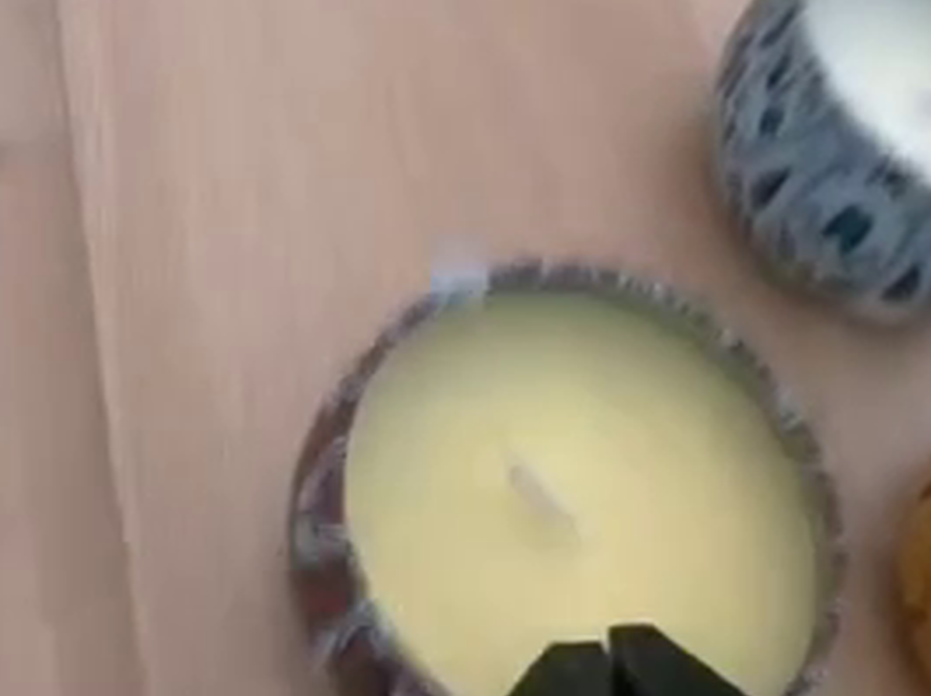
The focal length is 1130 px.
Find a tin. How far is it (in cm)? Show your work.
Position in the image: (572, 508)
Opposite edges: (287, 535), (824, 462)
Size in the image = √((824 - 287)² + (535 - 462)²) = 542 px
True size ≈ 6.3 cm
Distance = focal length · true size / size in the image = 1130 · 6.3 / 542 = 13.1 cm
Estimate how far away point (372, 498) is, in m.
0.121
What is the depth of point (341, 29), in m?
0.180
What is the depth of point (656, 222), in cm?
18.1
